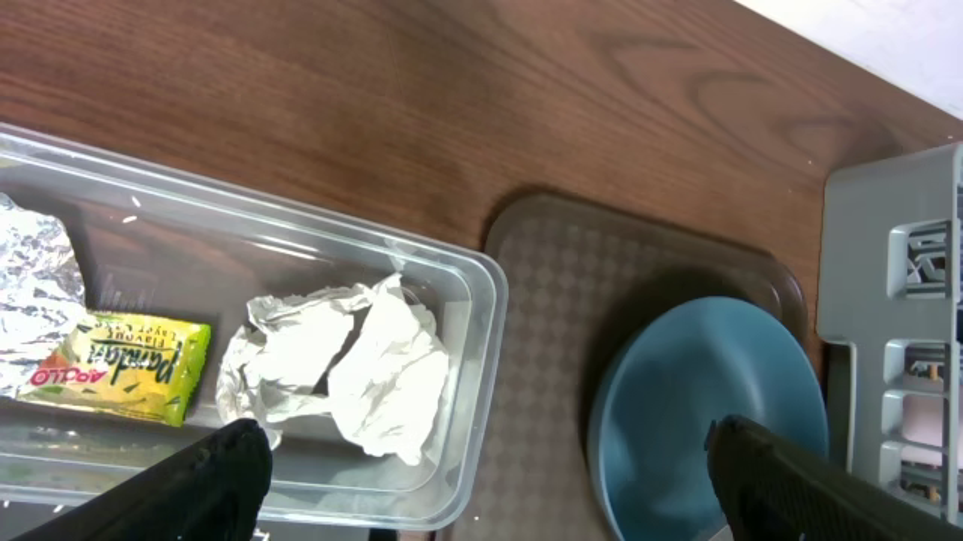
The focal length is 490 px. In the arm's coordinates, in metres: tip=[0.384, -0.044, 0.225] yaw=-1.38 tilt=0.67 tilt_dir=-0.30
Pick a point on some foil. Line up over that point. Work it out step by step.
Foil: at (41, 280)
Where the gripper would land: (361, 370)
Gap right in the image ≈ -0.162 m
Gap up in the image ≈ 0.047 m
Image right, in the arm's axes = (cos(yaw), sin(yaw)) = (cos(-1.38), sin(-1.38)) = (0.190, -0.982)
Image up, in the arm's axes = (-sin(yaw), cos(yaw)) = (0.982, 0.190)
Move = gap right · image right + gap up · image up = -0.162 · (0.190, -0.982) + 0.047 · (0.982, 0.190) = (0.015, 0.168) m
Target = tip + move = (0.384, -0.044) + (0.015, 0.168) = (0.399, 0.124) m
Distance to move = √(0.015² + 0.168²) = 0.169 m
Lined up before the move (within 0.02 m)? 0.169 ≥ 0.02, so no
